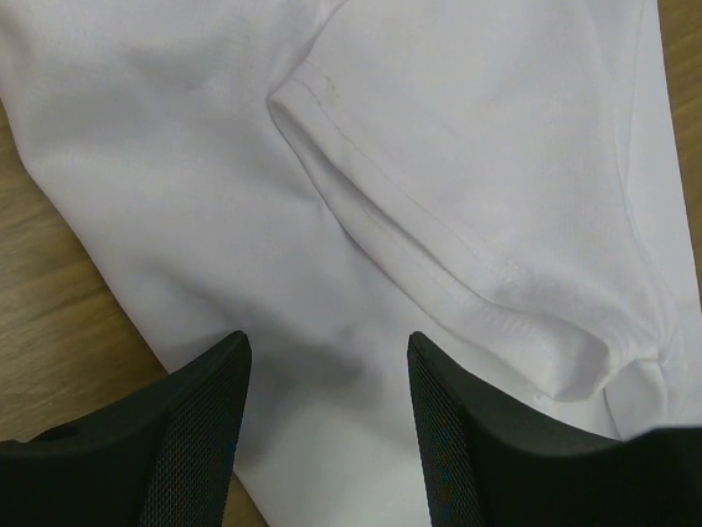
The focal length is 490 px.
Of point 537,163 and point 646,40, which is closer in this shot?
point 537,163

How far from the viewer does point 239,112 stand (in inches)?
5.51

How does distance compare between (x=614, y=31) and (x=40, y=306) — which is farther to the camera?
(x=614, y=31)

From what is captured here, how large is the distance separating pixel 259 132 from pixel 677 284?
0.22 meters

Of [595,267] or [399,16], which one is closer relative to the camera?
[399,16]

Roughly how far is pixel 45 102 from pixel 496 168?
0.472 feet

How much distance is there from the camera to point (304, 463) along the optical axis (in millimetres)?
163

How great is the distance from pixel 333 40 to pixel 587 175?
0.390 feet

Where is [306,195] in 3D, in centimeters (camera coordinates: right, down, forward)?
(-1.4, -2.1, 15.1)

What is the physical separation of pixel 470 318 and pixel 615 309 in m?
0.07

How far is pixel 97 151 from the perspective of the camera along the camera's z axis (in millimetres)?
129

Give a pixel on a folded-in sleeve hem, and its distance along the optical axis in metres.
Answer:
(442, 256), 0.170 metres

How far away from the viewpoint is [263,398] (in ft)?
0.51

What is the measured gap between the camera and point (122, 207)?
13.3 centimetres

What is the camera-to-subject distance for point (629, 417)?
22.3 cm

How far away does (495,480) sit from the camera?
6.0 cm

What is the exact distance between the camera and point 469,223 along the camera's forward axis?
175 mm

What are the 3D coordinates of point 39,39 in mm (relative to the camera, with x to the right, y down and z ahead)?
(-74, -53, 115)
